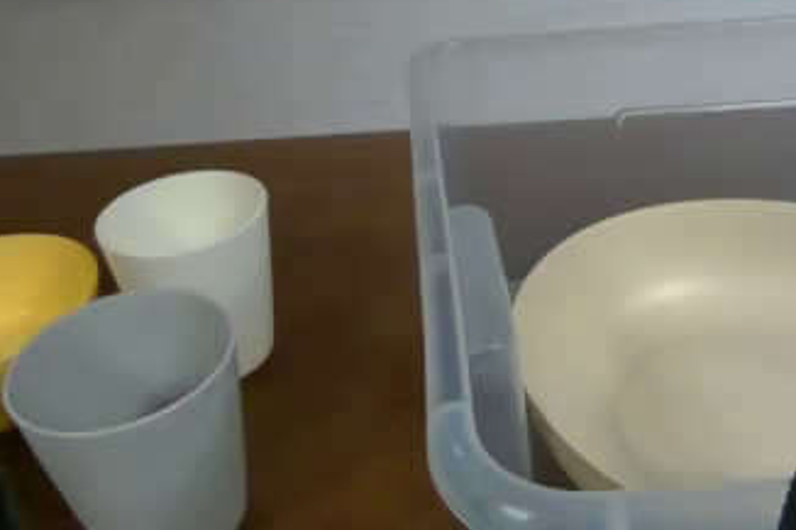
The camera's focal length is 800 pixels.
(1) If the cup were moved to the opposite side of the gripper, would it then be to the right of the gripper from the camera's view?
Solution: yes
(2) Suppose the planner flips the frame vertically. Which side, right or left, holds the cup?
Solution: left
